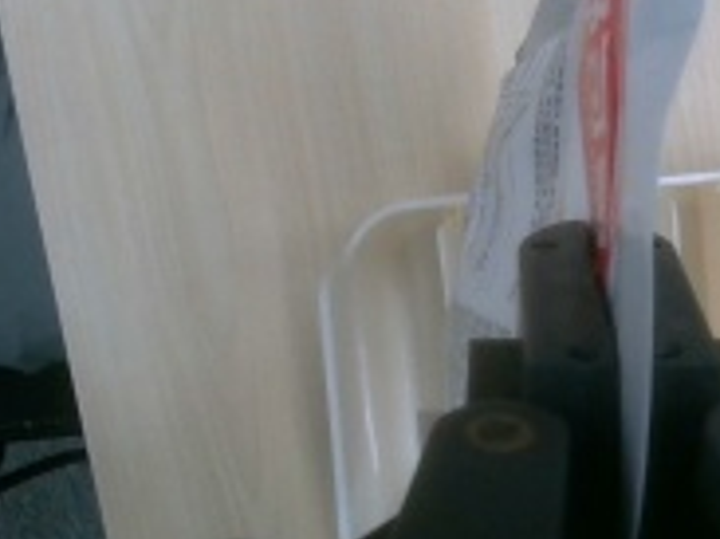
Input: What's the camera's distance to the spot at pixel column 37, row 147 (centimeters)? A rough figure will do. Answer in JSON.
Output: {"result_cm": 36}
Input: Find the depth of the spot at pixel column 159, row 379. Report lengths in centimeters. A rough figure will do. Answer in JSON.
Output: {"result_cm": 37}
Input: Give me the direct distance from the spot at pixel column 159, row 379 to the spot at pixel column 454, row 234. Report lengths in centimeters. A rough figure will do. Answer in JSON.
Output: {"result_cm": 13}
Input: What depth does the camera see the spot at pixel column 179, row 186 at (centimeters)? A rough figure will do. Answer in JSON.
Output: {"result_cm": 36}
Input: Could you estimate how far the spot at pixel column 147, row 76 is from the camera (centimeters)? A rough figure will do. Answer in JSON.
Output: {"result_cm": 35}
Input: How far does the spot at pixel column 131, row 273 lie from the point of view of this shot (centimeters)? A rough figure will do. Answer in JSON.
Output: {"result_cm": 36}
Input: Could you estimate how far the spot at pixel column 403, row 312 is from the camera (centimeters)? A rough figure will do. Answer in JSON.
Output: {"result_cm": 35}
